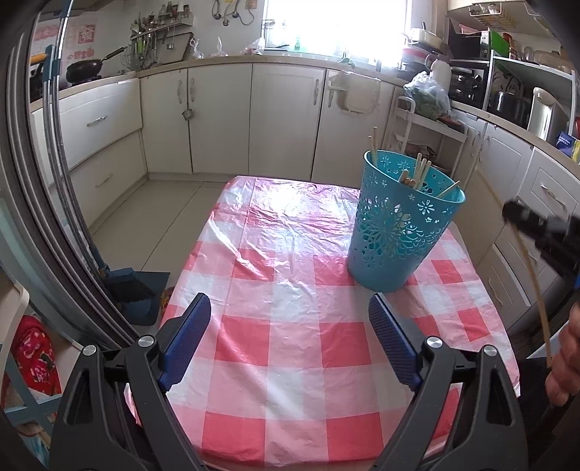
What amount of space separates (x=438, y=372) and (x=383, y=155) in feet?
0.934

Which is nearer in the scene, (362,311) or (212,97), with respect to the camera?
(362,311)

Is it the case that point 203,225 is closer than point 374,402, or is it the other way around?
point 374,402

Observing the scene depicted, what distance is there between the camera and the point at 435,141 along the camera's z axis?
3.277 feet

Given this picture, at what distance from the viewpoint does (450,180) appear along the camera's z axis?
0.762ft

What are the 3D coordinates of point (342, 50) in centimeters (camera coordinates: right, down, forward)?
(39.7, -135.6, 118.1)

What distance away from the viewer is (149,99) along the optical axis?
95.9 cm

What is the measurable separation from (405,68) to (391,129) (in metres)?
0.715

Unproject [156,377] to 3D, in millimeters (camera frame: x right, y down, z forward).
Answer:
(-45, 48, 54)

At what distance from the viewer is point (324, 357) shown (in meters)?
0.208

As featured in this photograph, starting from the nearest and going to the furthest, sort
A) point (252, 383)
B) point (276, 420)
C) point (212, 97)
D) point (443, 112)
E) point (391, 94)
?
point (276, 420), point (252, 383), point (443, 112), point (391, 94), point (212, 97)

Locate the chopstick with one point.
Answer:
[537, 288]

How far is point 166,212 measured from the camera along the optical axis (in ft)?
3.583

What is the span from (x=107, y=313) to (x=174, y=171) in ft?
3.888

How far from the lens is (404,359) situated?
7.0cm

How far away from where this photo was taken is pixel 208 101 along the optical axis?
100.5 cm

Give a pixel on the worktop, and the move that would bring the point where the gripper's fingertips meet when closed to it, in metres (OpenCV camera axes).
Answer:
(253, 347), offset (-0.036, 0.082, 0.079)

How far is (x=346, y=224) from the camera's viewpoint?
15.67 inches

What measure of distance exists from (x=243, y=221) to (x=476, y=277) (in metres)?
0.450
